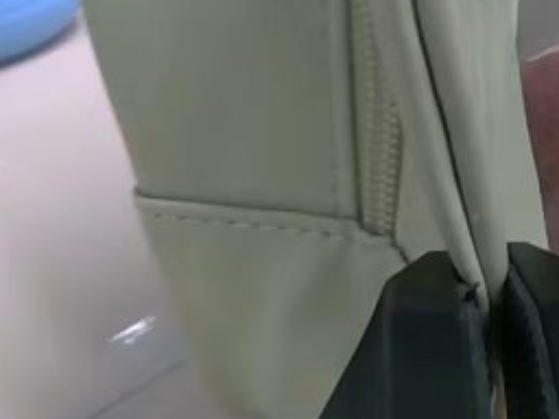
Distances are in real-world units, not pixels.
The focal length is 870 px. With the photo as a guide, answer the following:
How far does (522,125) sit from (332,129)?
0.031 meters

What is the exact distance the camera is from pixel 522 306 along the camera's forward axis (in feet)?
0.251

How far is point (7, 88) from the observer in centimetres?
46.8

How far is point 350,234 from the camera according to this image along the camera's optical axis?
0.414 ft

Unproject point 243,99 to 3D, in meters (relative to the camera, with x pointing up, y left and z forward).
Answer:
(0.016, 0.005, 0.129)

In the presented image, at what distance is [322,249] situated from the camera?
0.132 metres

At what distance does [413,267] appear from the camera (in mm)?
88

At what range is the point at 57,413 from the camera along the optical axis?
0.244 metres

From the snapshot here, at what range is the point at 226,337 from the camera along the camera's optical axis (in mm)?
157

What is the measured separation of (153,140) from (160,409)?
0.110m

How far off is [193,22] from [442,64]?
0.182 ft

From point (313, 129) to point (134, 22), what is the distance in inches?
1.33

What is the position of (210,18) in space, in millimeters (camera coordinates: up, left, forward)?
(27, 9, 126)

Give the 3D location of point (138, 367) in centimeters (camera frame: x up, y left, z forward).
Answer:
(-4.5, 3.9, 25.2)

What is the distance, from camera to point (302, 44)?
0.383ft

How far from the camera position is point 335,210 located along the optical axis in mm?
127
